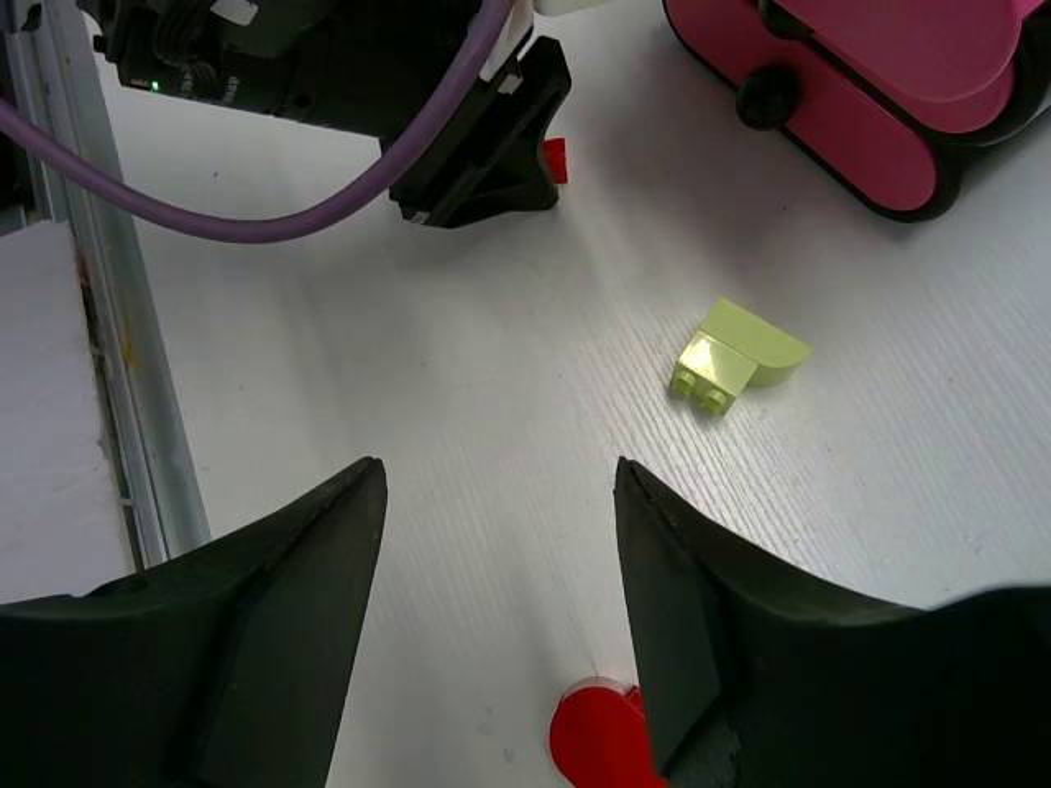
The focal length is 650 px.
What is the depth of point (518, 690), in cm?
28.9
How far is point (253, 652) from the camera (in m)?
0.080
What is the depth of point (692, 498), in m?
0.303
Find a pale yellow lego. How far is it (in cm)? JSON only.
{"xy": [739, 352], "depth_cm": 28.8}
